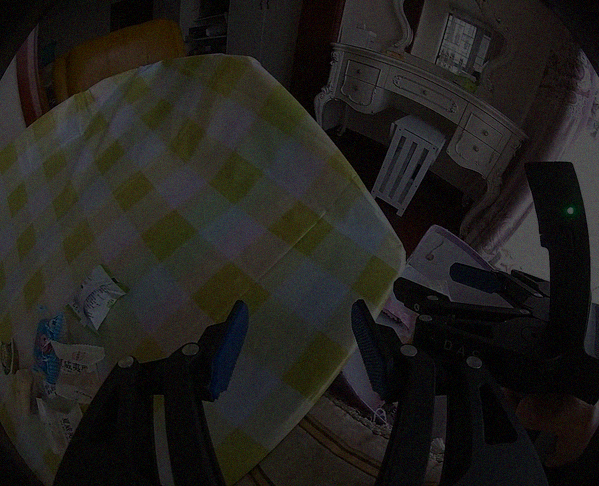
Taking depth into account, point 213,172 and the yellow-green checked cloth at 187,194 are 0.05 metres apart.
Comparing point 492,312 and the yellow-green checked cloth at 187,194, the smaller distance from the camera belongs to point 492,312.
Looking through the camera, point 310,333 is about 0.20 metres away.
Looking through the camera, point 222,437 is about 0.13 metres away.
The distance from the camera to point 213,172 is 0.29 metres.
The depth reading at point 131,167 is 0.27 metres.
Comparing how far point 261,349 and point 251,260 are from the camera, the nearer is point 261,349.
